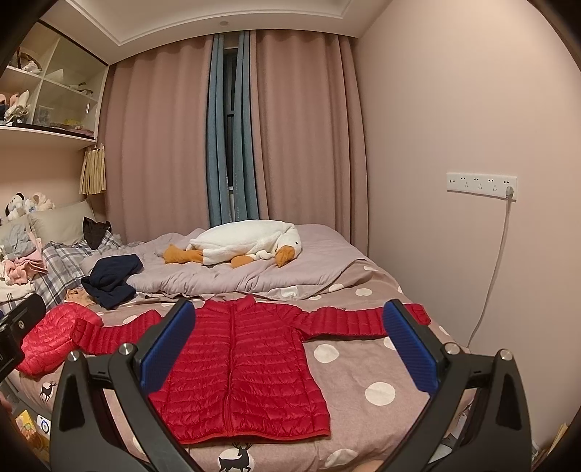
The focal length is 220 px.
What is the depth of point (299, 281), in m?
0.902
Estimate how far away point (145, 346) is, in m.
0.071
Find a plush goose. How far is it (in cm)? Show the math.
Pixel: (240, 243)
Edge pixels: (189, 243), (300, 242)
Size in the image = sqrt((300 - 189)**2 + (243 - 242)**2) = 111 px
Physical size ~ 57.2 cm
Depth = focal length * physical size / size in the image = 220 * 57.2 / 111 = 113.4 cm
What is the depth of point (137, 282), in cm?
87.1
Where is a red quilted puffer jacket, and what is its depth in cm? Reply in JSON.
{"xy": [240, 377], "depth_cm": 40.0}
